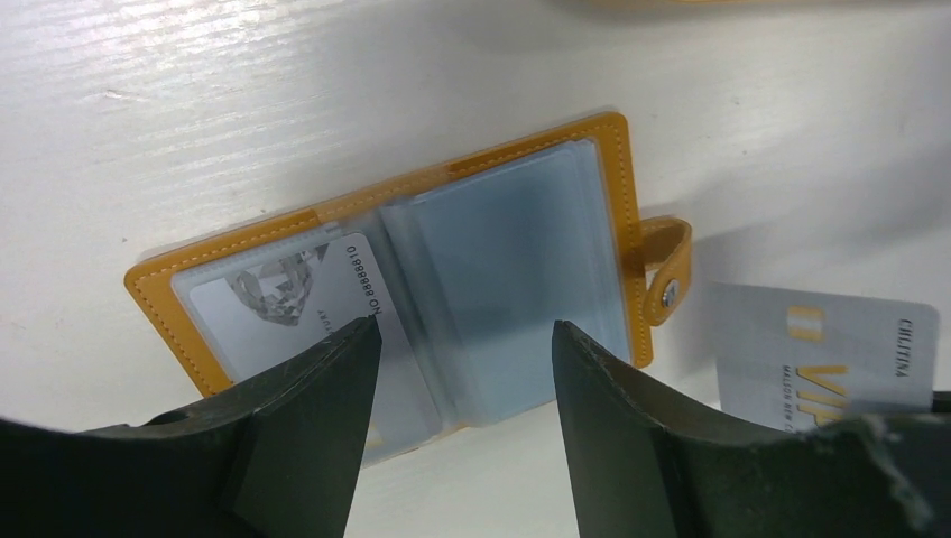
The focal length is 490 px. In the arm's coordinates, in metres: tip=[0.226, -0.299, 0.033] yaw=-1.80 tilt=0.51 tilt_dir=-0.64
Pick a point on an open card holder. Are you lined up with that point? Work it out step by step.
Open card holder: pixel (495, 258)
Going straight down, the gripper lands at: (459, 308)
Error right in the picture ~ 0.012 m
Error up in the picture ~ 0.016 m
Picture right, in the arm's axes = (cos(yaw), sin(yaw)) = (cos(-1.80), sin(-1.80)) = (-0.227, -0.974)
Picture up, in the arm's axes = (-sin(yaw), cos(yaw)) = (0.974, -0.227)
Move = error right * picture right + error up * picture up = 0.012 * (-0.227, -0.974) + 0.016 * (0.974, -0.227) = (0.013, -0.015) m
Goal = tip + move = (0.226, -0.299) + (0.013, -0.015) = (0.239, -0.314) m
Distance to move = sqrt(0.013**2 + (-0.015)**2) = 0.01985 m
Lined up (within 0.02 m)? 0.01985 < 0.02, so yes
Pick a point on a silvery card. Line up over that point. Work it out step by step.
Silvery card: pixel (824, 349)
Going straight down, the gripper lands at: (459, 308)
Error right in the picture ~ 0.095 m
Error up in the picture ~ 0.001 m
Picture right, in the arm's axes = (cos(yaw), sin(yaw)) = (cos(-1.80), sin(-1.80)) = (-0.227, -0.974)
Picture up, in the arm's axes = (-sin(yaw), cos(yaw)) = (0.974, -0.227)
Move = error right * picture right + error up * picture up = 0.095 * (-0.227, -0.974) + 0.001 * (0.974, -0.227) = (-0.021, -0.093) m
Goal = tip + move = (0.226, -0.299) + (-0.021, -0.093) = (0.205, -0.392) m
Distance to move = sqrt((-0.021)**2 + (-0.093)**2) = 0.095 m
Lined up to begin with (within 0.02 m)? 0.095 >= 0.02, so no
